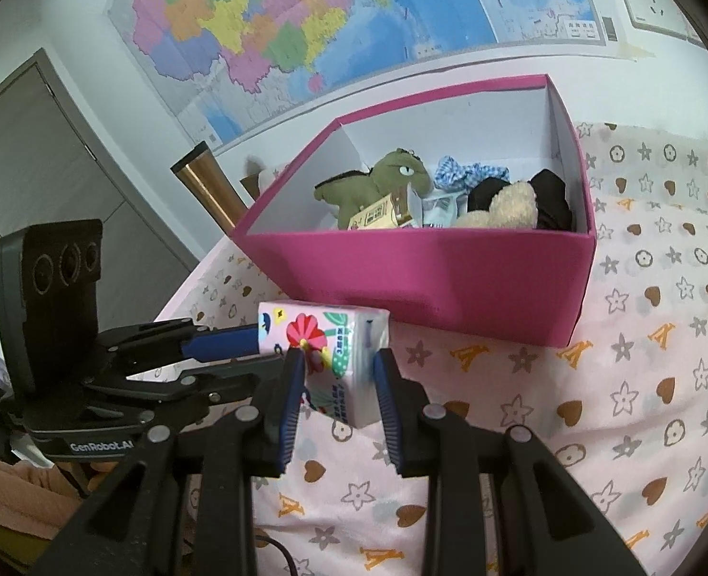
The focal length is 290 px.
What's the length of the vector from the surface at (360, 66) to the surface at (250, 364)? -> 0.389 meters
the depth at the surface at (138, 159)? -> 0.951 meters
depth of the surface at (463, 56) -> 0.242 meters
Say the depth of the surface at (216, 144). -> 0.620 meters
how far away is the surface at (308, 212) from the surface at (442, 245) -> 0.237 meters
Work out how far the surface at (442, 245) is from the camera's viewpoint. -> 0.143 meters
Depth comparison between the surface at (308, 212) and the surface at (250, 364): which is farther? -> the surface at (308, 212)
